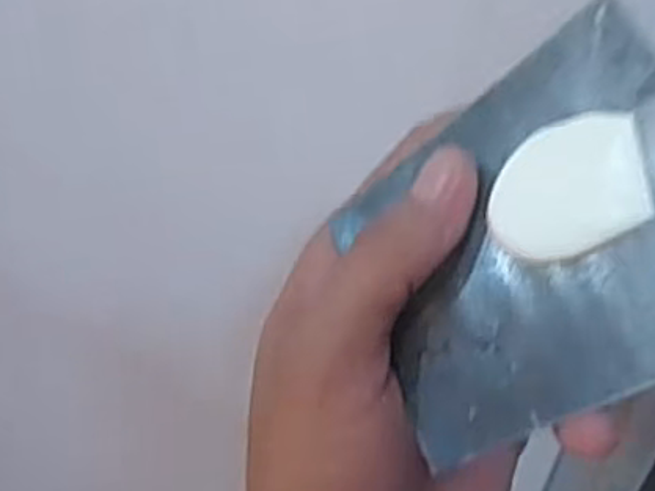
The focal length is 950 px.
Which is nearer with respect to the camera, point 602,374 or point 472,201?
point 602,374

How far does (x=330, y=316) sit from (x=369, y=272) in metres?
0.01

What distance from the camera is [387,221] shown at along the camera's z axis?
24.7 cm

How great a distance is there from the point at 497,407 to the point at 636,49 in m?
0.10

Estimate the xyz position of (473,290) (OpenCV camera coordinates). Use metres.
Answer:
(0.038, 0.012, 0.250)

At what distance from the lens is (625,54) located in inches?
9.59

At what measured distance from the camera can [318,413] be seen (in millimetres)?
246

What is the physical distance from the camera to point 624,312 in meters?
0.23

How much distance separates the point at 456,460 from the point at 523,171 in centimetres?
7.6

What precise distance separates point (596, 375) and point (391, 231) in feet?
0.20

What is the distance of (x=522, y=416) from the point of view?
0.23 metres

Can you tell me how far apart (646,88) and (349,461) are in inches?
4.71

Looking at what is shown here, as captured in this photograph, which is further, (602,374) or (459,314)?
(459,314)

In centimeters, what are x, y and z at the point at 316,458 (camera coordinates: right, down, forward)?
(-0.3, 5.5, 24.7)

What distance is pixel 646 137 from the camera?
23.4 centimetres

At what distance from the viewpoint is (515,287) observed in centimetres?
24.2

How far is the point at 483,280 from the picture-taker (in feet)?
0.81

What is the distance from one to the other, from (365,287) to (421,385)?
0.03 m

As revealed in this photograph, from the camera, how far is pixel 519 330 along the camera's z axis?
0.24 meters

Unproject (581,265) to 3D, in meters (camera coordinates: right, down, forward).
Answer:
(0.062, 0.005, 0.235)
